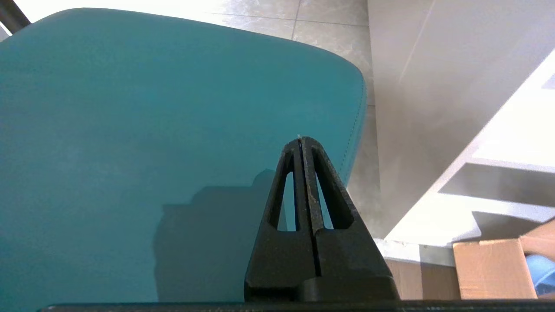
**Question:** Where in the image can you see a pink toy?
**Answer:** I don't see the pink toy anywhere in the frame.

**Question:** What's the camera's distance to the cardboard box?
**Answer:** About 0.585 m

